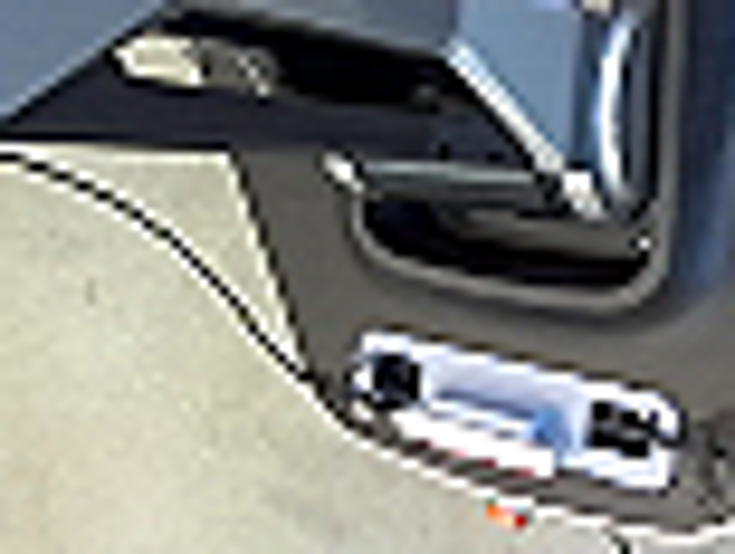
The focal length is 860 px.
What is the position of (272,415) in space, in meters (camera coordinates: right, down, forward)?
(-0.123, 0.186, 1.231)

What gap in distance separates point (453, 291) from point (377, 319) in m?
0.068

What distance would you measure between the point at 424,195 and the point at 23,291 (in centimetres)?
125.9

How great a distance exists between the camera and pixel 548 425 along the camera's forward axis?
492 millimetres

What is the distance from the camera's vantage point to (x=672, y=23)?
0.383 m

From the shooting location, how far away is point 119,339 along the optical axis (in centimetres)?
143.0

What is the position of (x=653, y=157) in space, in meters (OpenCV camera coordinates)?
(0.138, -0.057, 0.397)

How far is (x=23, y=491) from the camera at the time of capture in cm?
170.5

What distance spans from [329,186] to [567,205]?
0.229m

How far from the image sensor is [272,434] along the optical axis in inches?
48.76

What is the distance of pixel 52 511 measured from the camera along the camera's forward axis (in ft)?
5.426

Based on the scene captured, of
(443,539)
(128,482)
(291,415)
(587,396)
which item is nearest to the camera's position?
(587,396)

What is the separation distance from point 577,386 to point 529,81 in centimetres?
19.0

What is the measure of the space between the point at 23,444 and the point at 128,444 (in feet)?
1.012

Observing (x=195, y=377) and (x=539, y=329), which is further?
(x=195, y=377)

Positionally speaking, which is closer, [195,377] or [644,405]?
[644,405]

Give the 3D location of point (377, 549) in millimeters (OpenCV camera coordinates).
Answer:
(18, 346, 1144)

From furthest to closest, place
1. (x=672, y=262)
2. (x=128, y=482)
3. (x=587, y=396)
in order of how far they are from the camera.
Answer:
(x=128, y=482), (x=587, y=396), (x=672, y=262)

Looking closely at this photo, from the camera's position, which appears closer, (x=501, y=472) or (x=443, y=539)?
(x=501, y=472)

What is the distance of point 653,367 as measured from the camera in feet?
1.464

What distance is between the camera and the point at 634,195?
395mm

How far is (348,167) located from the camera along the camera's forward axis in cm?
48.9

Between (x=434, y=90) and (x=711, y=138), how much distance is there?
0.141 metres
